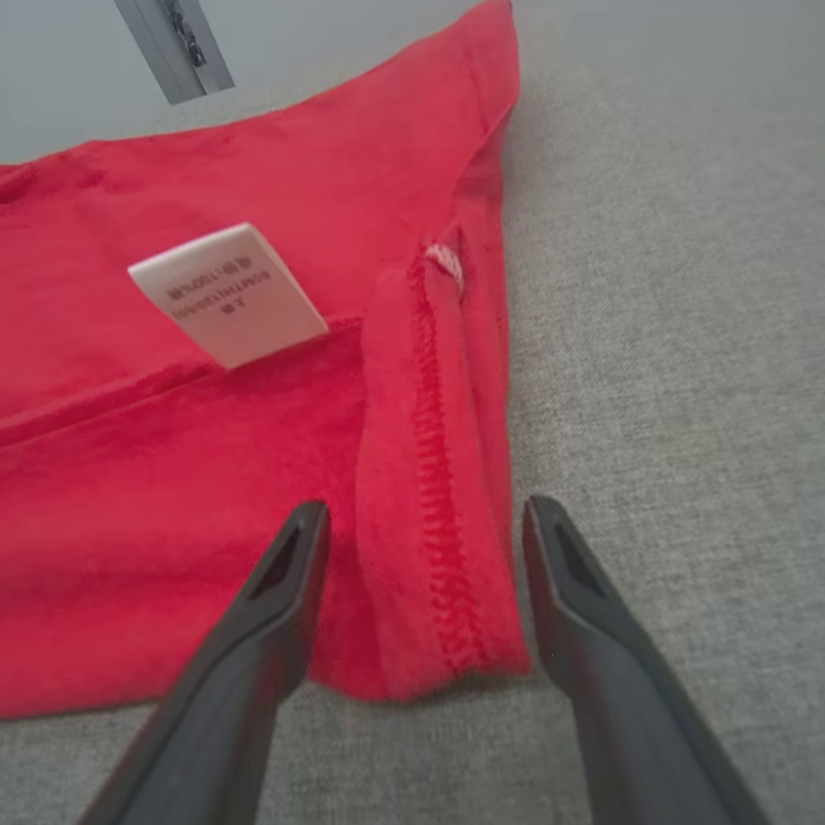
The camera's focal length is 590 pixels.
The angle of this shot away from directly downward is 39 deg.
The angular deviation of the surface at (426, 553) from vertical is 74 deg.
